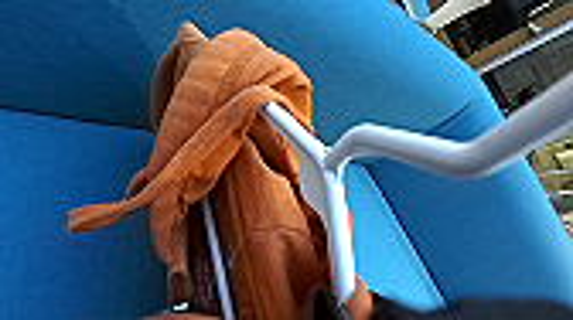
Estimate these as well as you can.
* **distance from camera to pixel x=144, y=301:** 35.4 centimeters
